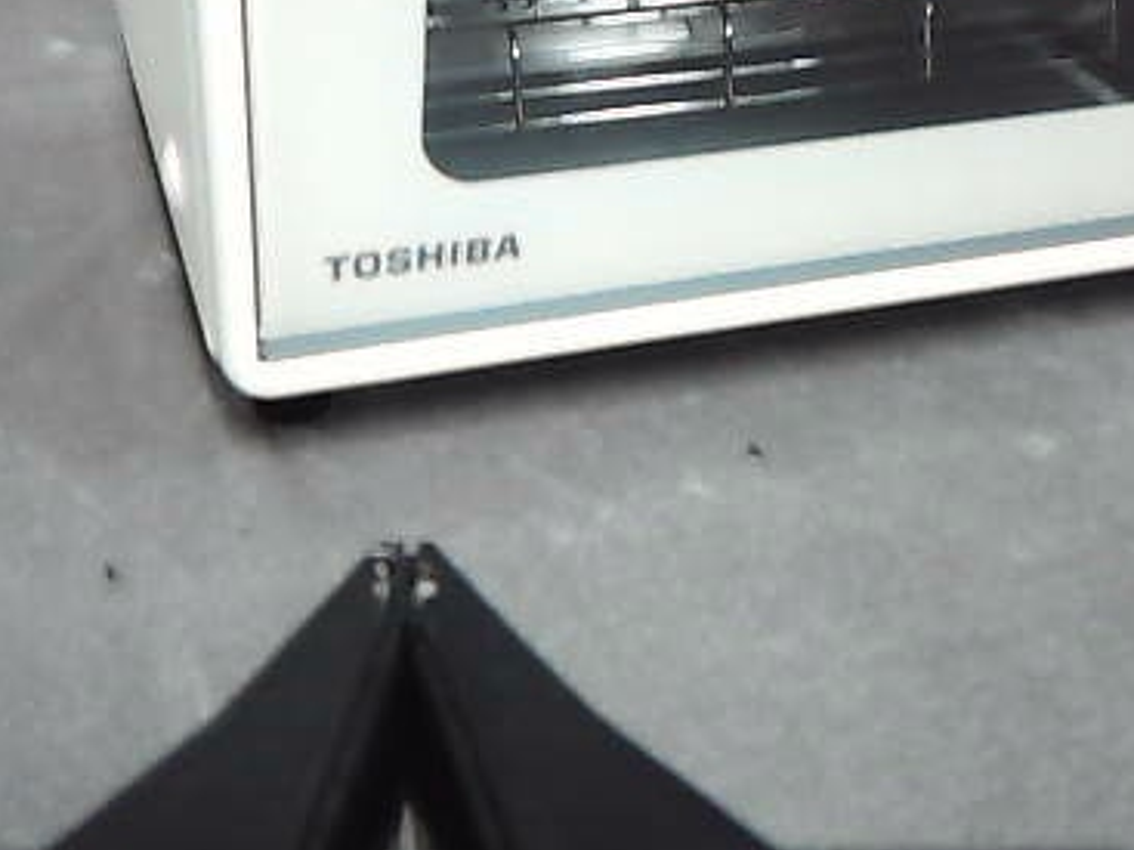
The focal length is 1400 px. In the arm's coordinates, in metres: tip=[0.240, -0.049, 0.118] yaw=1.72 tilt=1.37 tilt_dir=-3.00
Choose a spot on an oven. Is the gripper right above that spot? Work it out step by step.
Oven: at (690, 227)
Going straight down, the gripper lands: below the picture
Offset right in the picture ≈ 0.061 m
Offset up in the picture ≈ 0.172 m
Picture right, in the arm's axes = (cos(yaw), sin(yaw)) = (cos(1.72), sin(1.72)) = (-0.149, 0.989)
Picture up, in the arm's axes = (-sin(yaw), cos(yaw)) = (-0.989, -0.149)
Move = offset right × picture right + offset up × picture up = 0.061 × (-0.149, 0.989) + 0.172 × (-0.989, -0.149) = (-0.179, 0.035) m
Target = tip + move = (0.240, -0.049) + (-0.179, 0.035) = (0.061, -0.014) m
Length of the move = √((-0.179)² + 0.035²) = 0.182 m
Lined up (within 0.02 m)? 0.182 ≥ 0.02, so no
